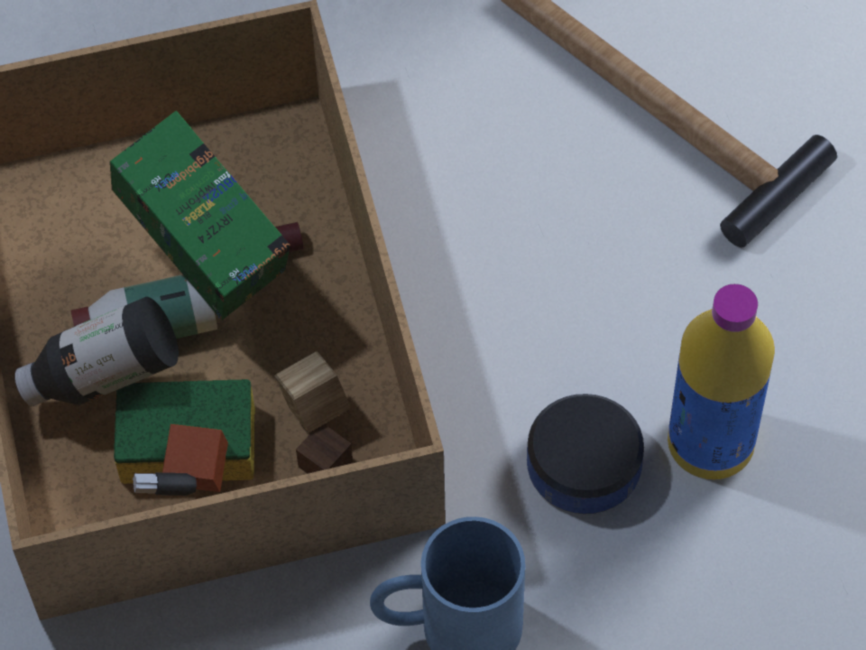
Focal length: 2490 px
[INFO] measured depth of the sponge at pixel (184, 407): 1.8 m
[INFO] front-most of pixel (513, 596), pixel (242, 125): pixel (513, 596)
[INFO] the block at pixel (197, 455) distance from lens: 1.8 m
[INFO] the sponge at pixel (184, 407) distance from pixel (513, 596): 0.3 m
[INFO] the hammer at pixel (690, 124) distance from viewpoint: 2.0 m
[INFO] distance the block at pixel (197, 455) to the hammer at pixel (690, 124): 0.5 m
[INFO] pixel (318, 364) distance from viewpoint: 1.8 m
